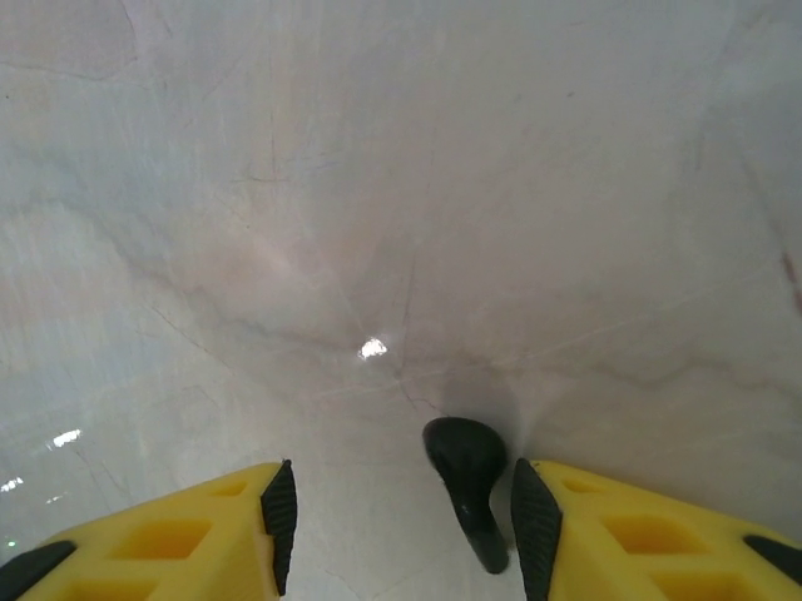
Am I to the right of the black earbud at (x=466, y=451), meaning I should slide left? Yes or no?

no

